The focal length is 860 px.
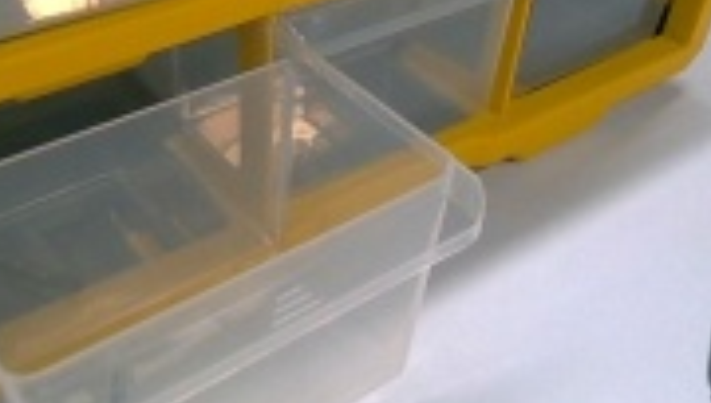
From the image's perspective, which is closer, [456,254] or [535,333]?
[535,333]

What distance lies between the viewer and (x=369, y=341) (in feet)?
0.77

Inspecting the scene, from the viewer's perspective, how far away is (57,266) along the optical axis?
0.24 meters

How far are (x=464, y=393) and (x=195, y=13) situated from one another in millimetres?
151

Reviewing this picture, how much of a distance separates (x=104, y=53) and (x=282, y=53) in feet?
0.19

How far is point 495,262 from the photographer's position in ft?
1.11

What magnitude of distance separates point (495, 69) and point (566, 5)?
0.148ft

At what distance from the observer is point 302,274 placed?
0.18 meters

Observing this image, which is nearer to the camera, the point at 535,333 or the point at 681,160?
the point at 535,333

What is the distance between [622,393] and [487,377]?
0.146 ft

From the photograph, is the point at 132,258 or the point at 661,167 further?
the point at 661,167

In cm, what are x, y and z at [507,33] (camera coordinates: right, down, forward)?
(5.9, -6.6, 34.7)

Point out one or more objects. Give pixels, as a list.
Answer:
- pulled-out drawer (207, 286)

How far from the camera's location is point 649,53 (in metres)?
0.42

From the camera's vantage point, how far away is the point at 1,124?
22.5 centimetres

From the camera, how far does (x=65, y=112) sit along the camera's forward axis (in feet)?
0.78

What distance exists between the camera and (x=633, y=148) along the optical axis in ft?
1.33

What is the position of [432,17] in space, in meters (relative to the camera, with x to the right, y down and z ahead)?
(0.025, -0.061, 0.291)
